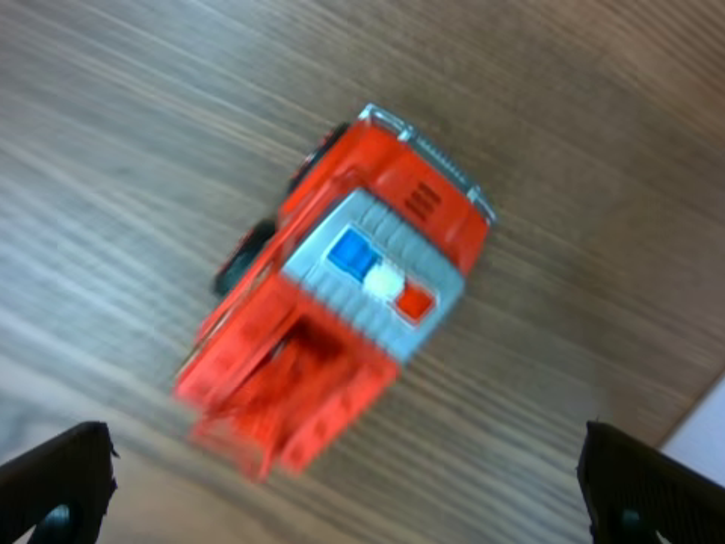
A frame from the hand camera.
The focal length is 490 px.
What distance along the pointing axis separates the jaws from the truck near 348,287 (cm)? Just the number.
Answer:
3.1
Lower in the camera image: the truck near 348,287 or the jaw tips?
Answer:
the jaw tips
